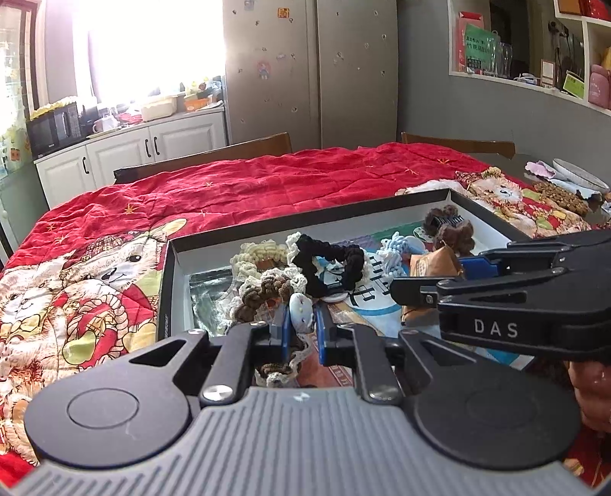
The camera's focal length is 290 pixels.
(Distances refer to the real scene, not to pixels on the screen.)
- Euclidean the spot at (89, 133)–the spot at (381, 367): 2.0 m.
- extra depth of the spot at (205, 53) over the spot at (89, 133): 0.3 m.
- the spot at (208, 69) depth value: 1.6 m.
- distance from camera to the spot at (359, 275): 0.2 m.
- the spot at (348, 65) distance to camera: 1.2 m.
- estimated 3D distance, the spot at (359, 275) to the spot at (205, 53): 2.1 m.
